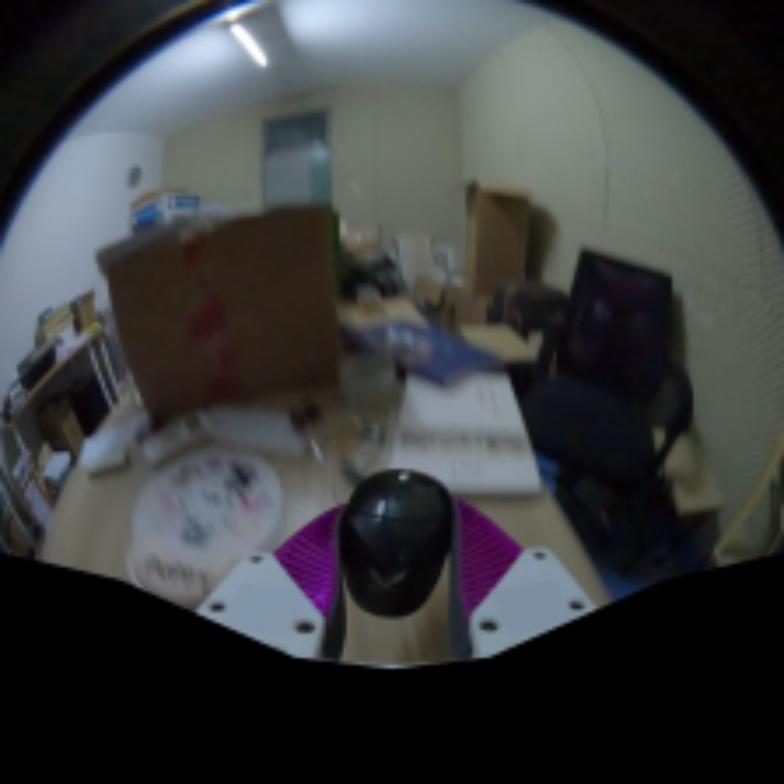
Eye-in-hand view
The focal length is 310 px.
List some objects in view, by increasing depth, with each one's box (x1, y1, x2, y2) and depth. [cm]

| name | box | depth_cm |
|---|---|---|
| white round plate | [126, 448, 284, 609] | 29.9 |
| white notebook | [388, 374, 542, 497] | 38.5 |
| cardboard box | [98, 206, 343, 416] | 43.1 |
| black office chair | [522, 252, 693, 518] | 89.8 |
| black office chair | [486, 280, 567, 340] | 156.1 |
| cardboard box | [466, 186, 528, 298] | 169.6 |
| cardboard box | [444, 287, 490, 329] | 223.1 |

